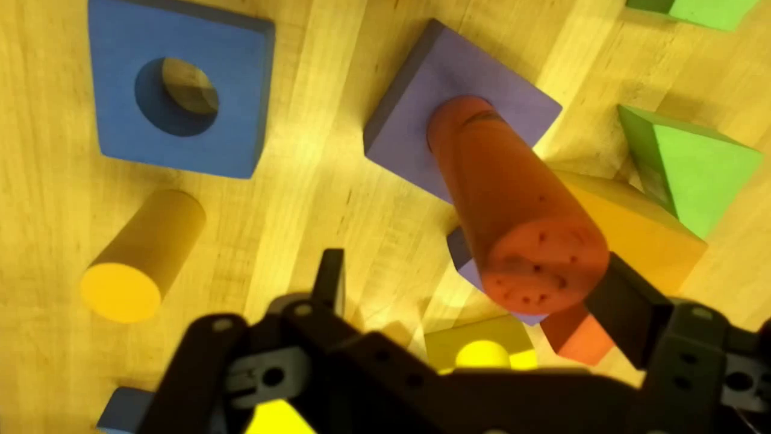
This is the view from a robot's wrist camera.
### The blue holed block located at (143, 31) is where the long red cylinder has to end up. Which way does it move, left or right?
left

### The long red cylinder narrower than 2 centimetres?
no

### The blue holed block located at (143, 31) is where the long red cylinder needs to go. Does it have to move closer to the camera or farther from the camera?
farther

